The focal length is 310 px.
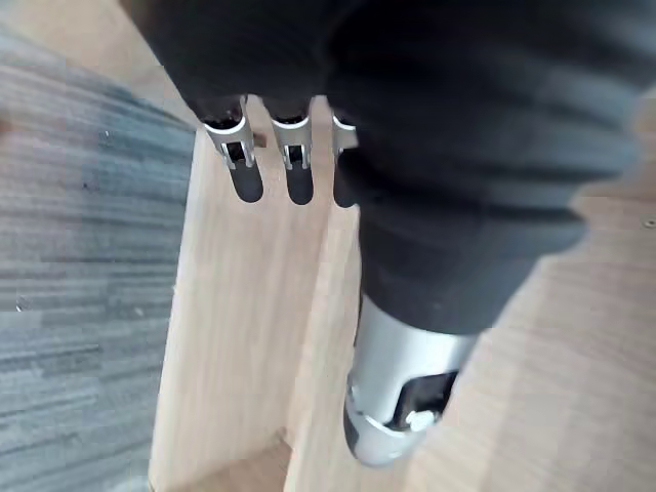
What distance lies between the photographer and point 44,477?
0.579m

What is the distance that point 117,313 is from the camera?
61.2 cm

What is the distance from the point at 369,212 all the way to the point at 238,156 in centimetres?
8.4

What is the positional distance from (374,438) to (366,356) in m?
0.034

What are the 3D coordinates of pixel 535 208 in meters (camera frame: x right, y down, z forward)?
(0.040, -0.010, 0.063)

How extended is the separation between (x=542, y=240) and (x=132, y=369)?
80.1 centimetres

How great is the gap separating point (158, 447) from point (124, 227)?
19.97 inches

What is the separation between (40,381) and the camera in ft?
1.794

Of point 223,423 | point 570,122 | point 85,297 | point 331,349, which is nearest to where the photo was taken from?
point 570,122

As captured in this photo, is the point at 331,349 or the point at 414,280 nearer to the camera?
the point at 414,280

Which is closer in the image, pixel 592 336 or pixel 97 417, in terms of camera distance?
pixel 592 336

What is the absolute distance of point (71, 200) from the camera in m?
0.524

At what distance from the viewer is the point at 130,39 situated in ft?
1.057

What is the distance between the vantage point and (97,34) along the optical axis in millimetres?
335

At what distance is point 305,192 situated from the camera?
16.5cm

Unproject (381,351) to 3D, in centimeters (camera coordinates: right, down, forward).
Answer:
(1.2, 2.7, 8.6)

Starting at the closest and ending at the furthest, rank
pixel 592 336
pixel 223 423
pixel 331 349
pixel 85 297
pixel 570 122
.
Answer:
pixel 570 122 < pixel 331 349 < pixel 592 336 < pixel 85 297 < pixel 223 423

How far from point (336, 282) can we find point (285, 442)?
79.4 cm

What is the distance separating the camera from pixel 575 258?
496 millimetres

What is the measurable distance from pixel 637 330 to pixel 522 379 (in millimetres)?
181

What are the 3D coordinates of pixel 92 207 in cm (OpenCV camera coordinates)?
(-43.4, -8.5, 54.7)

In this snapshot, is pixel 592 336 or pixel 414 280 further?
pixel 592 336

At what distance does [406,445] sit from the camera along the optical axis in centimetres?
10.5
